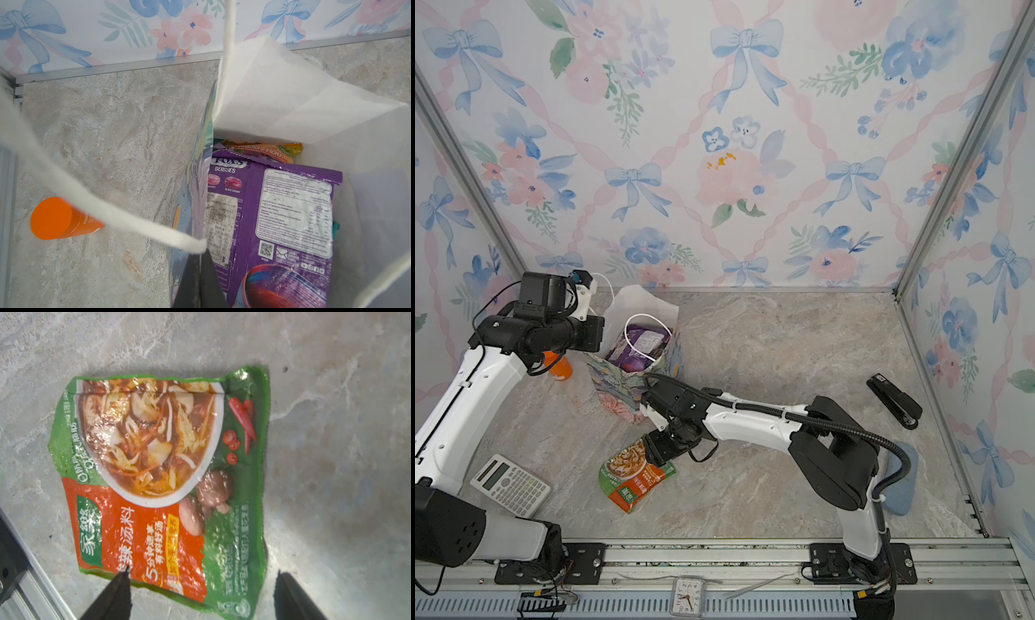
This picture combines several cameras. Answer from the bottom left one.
### Forward distance along the approach axis, fingertips to the green-and-orange glossy noodle-picture packet seen at (166, 482)?
[A] 10 cm
[B] 5 cm
[B]

### Gripper aimed at the green-and-orange glossy noodle-picture packet seen at (166, 482), within 4 cm?
[A] Yes
[B] No
[A]

